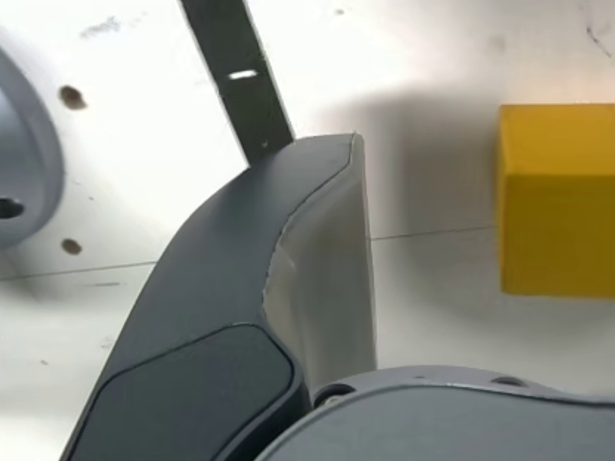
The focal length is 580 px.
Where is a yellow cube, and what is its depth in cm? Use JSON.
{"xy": [583, 198], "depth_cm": 14.0}
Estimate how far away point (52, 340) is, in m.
0.270
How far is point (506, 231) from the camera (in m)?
0.148
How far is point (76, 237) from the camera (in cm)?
23.0
